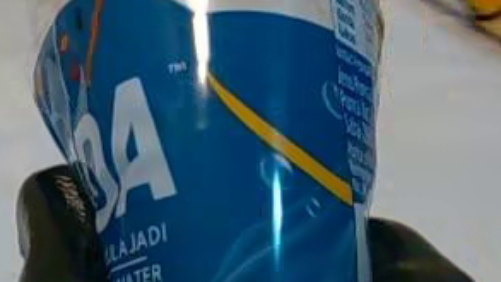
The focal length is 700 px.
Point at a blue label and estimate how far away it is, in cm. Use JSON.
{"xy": [214, 134], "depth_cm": 7.5}
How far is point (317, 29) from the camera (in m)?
0.082
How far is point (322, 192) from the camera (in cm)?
7.5
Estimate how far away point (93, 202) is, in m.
0.082
